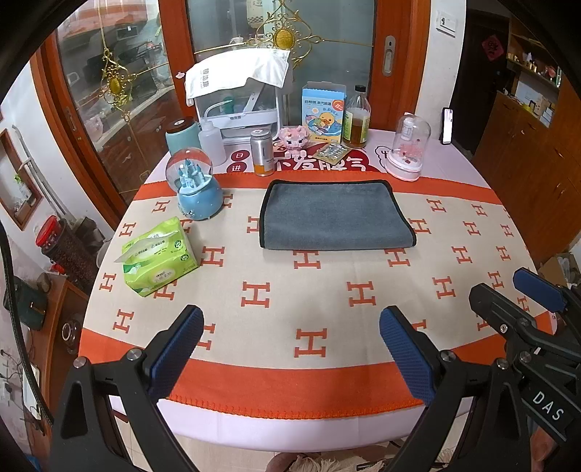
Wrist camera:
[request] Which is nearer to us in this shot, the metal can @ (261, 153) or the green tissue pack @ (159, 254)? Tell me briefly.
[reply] The closer one is the green tissue pack.
